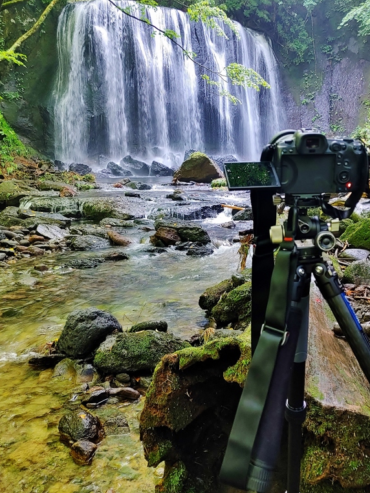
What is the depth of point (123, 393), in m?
2.871
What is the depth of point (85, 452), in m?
2.225
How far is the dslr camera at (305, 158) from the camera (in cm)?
93.2
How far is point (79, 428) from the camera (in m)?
2.383
